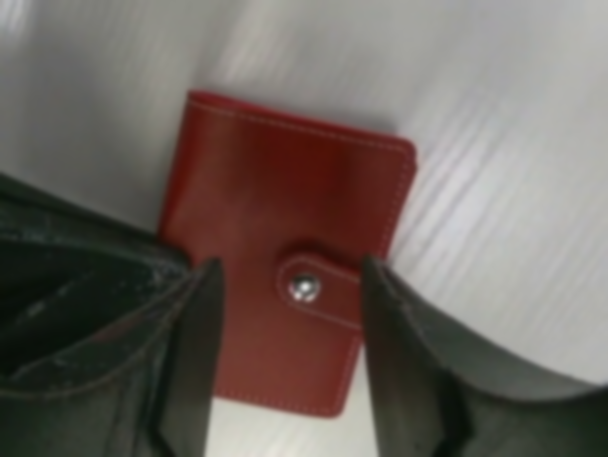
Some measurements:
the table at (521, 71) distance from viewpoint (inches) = 7
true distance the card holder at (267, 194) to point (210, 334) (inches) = 2
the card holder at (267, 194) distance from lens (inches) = 7
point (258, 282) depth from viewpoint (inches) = 7
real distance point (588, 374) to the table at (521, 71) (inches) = 5
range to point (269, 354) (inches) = 7
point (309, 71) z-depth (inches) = 7
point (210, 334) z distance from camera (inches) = 5
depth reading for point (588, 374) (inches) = 8
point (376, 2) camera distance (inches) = 6
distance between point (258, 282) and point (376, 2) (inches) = 4
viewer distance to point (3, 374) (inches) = 6
